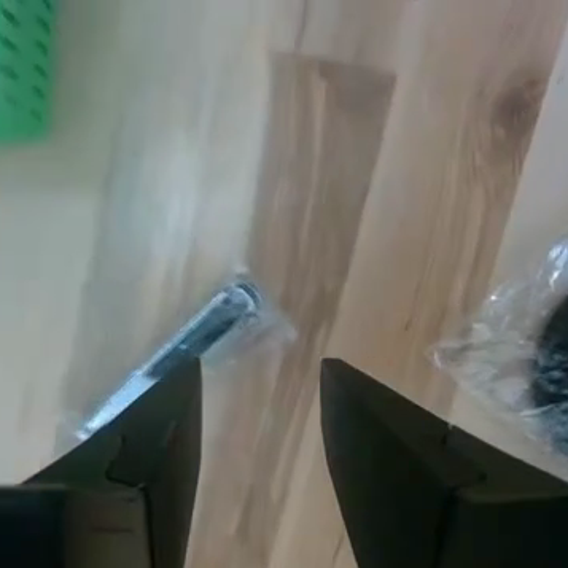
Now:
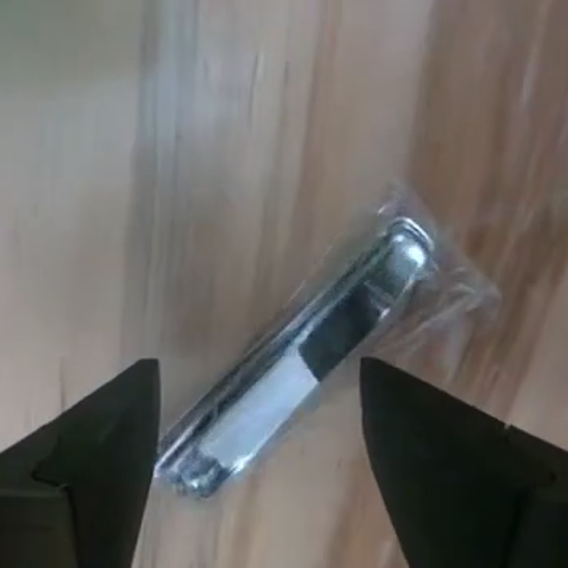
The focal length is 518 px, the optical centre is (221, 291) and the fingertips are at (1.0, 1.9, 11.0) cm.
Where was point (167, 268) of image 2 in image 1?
[105, 305]
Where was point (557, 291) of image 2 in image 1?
[330, 336]
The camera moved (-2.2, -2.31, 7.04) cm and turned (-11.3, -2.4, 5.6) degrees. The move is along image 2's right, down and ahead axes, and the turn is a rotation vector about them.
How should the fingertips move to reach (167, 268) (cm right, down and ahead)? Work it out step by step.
Same point in image 1: (105, 305)
Lens distortion: small
With the camera's turn undone = (105, 305) rotated by (11.3, 2.4, -5.6) degrees = (123, 213)
Parallax in y = 213 - 268 = -55 px
Pixels from centre = 213 - 291 = -78 px
Depth = (focal length · move down - pixels from centre · move ahead) / parallax = (518 · (-2.31) - (-78) · 7.04) / (-55) = (-1196.58 - (-549.12)) / (-55) = -647.46 / (-55) = 11.8 cm
Right of the camera = (x - centre x) · depth / focal length = (167 - 221) · 11.8 / 518 = -1.2 cm
Down from the camera = (y - centre y) · depth / focal length = (268 - 291) · 11.8 / 518 = -0.5 cm
Offset = (right, down, depth) - fingertips = (-1.2, -0.5, 11.8) - (1.0, 1.9, 11.0) = (-2.2, -2.4, 0.8) cm
Is that point where the fingertips would close? no
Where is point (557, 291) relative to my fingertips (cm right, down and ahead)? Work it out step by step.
Same point in image 1: (330, 336)
Lens distortion: small
With the camera's turn undone = (330, 336) rotated by (11.3, 2.4, -5.6) degrees = (352, 221)
Parallax in x = 352 - 557 = -205 px
Pixels from centre = 352 - 221 = 131 px
Depth = (focal length · move right - pixels from centre · move ahead) / parallax = (518 · (-2.2) - 131 · 7.04) / (-205) = (-1139.6 - 922.24) / (-205) = -2061.84 / (-205) = 10.1 cm
Right of the camera = (x - centre x) · depth / focal length = (557 - 221) · 10.1 / 518 = 6.6 cm
Down from the camera = (y - centre y) · depth / focal length = (291 - 291) · 10.1 / 518 = 0.0 cm
Offset = (right, down, depth) - fingertips = (6.6, 0.0, 10.1) - (1.0, 1.9, 11.0) = (5.6, -1.9, -0.9) cm
Is that point where the fingertips would close? no
